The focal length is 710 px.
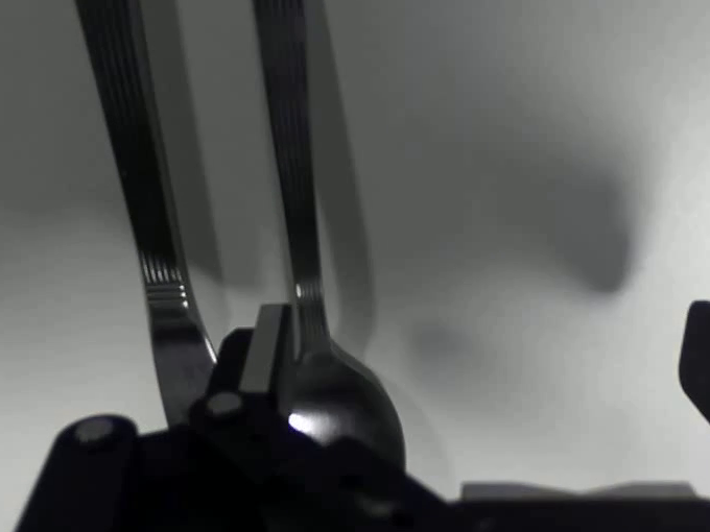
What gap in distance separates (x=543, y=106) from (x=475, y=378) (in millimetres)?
72

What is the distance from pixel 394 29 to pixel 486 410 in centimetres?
10.2

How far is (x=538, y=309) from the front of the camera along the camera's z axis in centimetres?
18.2

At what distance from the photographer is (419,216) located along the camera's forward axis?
17.3 centimetres

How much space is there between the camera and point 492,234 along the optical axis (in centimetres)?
17.5

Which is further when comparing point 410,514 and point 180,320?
point 180,320

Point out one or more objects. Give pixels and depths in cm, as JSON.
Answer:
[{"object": "spoon", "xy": [355, 396], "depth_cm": 18.3}]

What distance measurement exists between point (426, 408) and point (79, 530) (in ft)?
0.388

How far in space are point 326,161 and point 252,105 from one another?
21 millimetres

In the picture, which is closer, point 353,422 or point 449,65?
point 449,65

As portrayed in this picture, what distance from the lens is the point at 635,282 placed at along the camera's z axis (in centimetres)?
17.9

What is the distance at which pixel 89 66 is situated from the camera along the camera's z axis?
0.526ft

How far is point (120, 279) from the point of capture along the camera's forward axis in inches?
7.09

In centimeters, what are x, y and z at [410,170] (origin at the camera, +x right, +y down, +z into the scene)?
(1.3, -2.3, 16.9)

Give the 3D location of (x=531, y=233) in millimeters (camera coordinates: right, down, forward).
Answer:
(43, -8, 174)

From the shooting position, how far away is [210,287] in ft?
0.593

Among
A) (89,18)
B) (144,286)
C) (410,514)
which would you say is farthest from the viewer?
(144,286)

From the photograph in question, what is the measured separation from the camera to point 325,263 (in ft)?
0.584
